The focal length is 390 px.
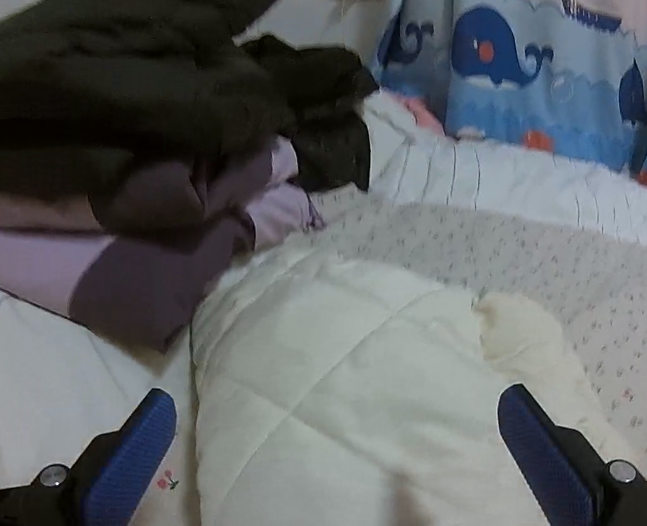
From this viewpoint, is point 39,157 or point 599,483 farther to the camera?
point 39,157

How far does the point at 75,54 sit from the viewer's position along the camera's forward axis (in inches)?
6.87

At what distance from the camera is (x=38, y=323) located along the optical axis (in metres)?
0.211

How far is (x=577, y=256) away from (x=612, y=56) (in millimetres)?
707

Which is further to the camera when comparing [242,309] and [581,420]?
[242,309]

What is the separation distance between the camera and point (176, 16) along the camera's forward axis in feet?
0.739

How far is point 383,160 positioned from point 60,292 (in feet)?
2.233

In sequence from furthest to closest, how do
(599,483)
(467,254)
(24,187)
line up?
(467,254)
(24,187)
(599,483)

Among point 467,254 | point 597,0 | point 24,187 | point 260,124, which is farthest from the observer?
point 597,0

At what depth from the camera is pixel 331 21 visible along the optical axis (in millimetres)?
1027

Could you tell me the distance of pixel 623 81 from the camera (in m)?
0.770

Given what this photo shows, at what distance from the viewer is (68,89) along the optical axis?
0.174 meters

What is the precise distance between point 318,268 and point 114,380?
0.156 meters

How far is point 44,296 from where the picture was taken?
0.218m

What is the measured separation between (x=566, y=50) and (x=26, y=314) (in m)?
1.200

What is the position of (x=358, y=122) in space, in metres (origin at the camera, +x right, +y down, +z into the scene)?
(0.069, -0.286, 0.757)

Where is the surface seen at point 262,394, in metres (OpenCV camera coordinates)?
(-0.029, 0.061, 0.173)

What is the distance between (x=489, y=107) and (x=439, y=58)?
0.185 meters

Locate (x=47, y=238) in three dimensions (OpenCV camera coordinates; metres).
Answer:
(-0.201, -0.020, 0.232)

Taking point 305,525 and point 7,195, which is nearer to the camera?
point 305,525

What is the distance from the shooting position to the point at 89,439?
181 millimetres

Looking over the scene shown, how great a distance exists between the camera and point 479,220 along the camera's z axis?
64.2 cm

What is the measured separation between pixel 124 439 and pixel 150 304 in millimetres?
164
